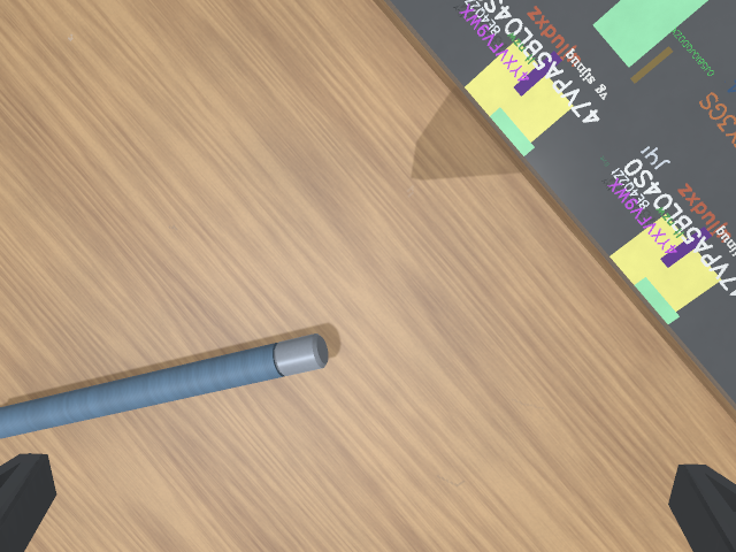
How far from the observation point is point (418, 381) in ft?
0.670

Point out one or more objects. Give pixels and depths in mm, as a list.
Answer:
- pen (167, 385): 211 mm

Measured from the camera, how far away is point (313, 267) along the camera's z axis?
0.203 meters

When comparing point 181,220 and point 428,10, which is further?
point 428,10

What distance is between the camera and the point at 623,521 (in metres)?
0.200

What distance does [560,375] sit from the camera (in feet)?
0.638

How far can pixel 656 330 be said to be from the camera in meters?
0.186

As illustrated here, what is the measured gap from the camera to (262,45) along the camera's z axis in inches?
7.58

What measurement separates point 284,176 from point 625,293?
0.098 meters

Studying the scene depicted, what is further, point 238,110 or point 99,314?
point 99,314

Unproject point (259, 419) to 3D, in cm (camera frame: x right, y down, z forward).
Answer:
(-3.4, 4.4, 21.9)

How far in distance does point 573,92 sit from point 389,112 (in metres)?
0.804

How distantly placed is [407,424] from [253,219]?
2.96 inches

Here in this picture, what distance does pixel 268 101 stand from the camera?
196mm

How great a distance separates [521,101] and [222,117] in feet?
2.632

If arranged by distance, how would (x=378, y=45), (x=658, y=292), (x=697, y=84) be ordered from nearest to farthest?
(x=378, y=45)
(x=697, y=84)
(x=658, y=292)

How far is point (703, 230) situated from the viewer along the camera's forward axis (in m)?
0.925

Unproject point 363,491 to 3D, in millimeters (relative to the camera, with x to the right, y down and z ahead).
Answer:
(-1, 66, 216)
